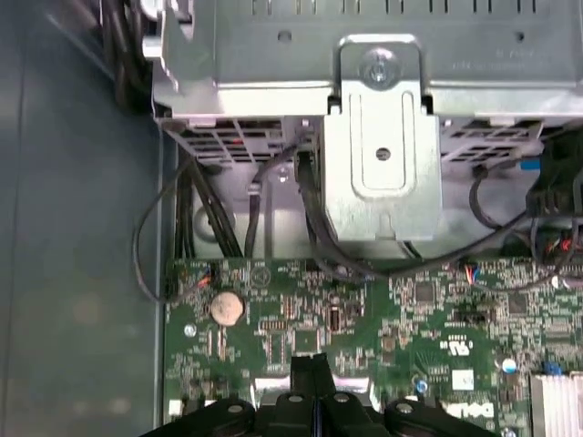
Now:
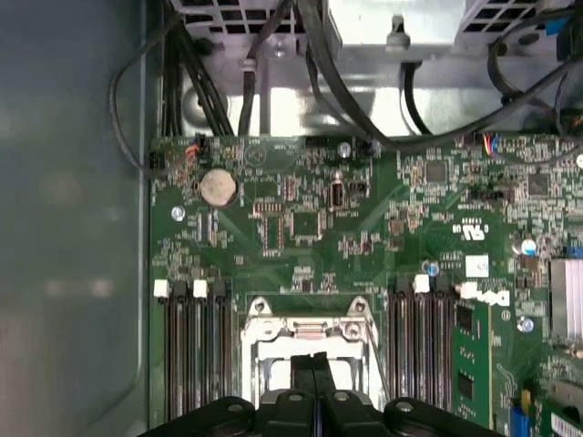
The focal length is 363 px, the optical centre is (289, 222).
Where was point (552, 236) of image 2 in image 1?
[531, 351]
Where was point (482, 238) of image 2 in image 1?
[467, 353]
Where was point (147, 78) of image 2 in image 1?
[162, 206]
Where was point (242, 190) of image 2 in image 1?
[248, 309]
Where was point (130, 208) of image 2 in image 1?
[148, 332]
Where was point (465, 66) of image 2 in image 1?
[450, 188]
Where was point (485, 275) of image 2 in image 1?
[471, 388]
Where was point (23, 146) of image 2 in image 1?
[67, 340]
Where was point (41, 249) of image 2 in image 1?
[78, 420]
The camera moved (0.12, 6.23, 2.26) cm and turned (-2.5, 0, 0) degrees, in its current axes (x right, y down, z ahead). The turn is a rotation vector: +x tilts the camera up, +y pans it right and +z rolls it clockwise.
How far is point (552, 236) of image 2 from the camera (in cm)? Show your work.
In image 1: (531, 351)
Lens distortion: small
With the camera's turn undone = (531, 351) rotated by (2.5, 0, 0) degrees = (528, 333)
Parallax in y = 333 - 236 = 97 px
Pixels from centre = 333 - 222 = 111 px
Depth = (focal length * move down - pixels from centre * move ahead) / parallax = (363 * 6.23 - 111 * 2.26) / 97 = (2261.49 - 250.86) / 97 = 2010.63 / 97 = 20.7 cm
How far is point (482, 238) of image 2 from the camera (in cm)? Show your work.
In image 1: (467, 353)
Lens distortion: small
With the camera's turn undone = (467, 353) rotated by (2.5, 0, 0) degrees = (464, 335)
Parallax in y = 335 - 238 = 97 px
Pixels from centre = 335 - 222 = 113 px
Depth = (focal length * move down - pixels from centre * move ahead) / parallax = (363 * 6.23 - 113 * 2.26) / 97 = (2261.49 - 255.38) / 97 = 2006.11 / 97 = 20.7 cm
